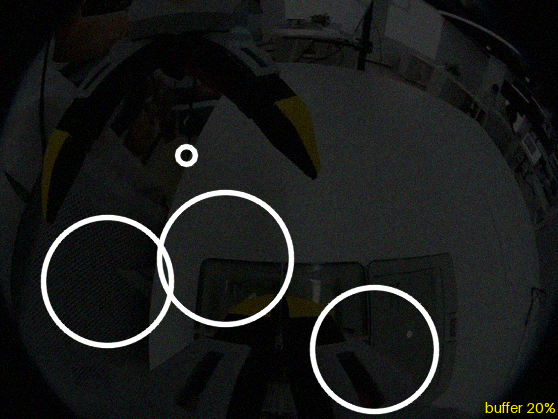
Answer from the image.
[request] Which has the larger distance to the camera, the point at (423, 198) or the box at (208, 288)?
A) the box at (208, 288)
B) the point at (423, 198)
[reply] B) the point at (423, 198)
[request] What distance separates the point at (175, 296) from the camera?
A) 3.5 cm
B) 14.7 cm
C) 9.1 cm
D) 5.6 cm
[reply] B) 14.7 cm
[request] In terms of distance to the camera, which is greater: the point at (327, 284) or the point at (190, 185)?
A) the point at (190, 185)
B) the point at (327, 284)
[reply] A) the point at (190, 185)
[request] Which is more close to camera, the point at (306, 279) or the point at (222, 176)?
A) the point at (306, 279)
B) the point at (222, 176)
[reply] A) the point at (306, 279)
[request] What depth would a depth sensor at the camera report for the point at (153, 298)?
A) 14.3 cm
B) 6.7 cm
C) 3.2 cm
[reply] A) 14.3 cm
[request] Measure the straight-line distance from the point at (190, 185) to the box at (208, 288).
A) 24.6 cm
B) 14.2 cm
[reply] B) 14.2 cm
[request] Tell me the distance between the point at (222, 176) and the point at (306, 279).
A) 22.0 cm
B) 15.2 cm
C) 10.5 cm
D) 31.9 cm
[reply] B) 15.2 cm
